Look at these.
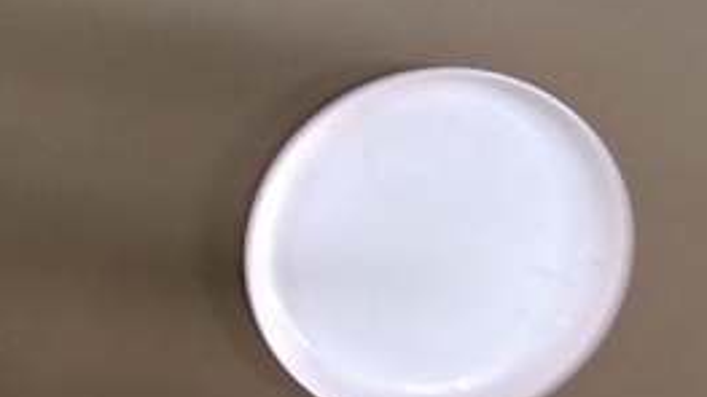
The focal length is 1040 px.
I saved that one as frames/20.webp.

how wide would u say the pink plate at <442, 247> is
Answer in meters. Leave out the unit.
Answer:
0.187
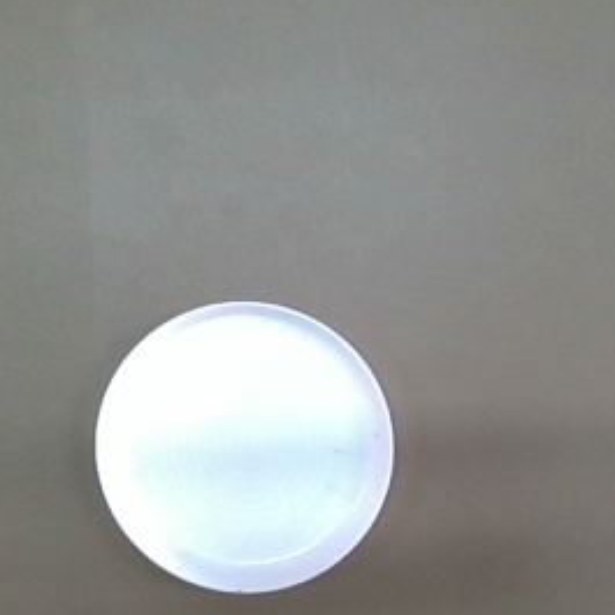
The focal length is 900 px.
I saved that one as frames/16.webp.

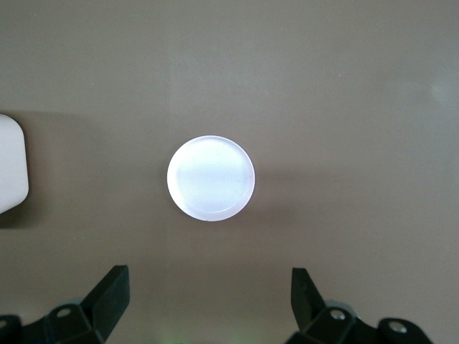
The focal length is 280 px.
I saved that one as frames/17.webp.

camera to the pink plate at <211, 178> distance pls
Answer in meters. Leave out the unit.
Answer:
0.603
